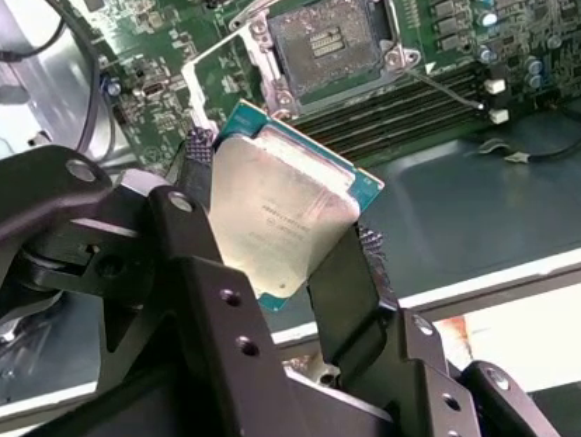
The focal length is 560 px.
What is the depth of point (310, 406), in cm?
8.4
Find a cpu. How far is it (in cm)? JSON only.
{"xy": [288, 212], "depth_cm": 14.4}
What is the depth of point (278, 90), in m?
0.348
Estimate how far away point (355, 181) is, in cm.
15.0
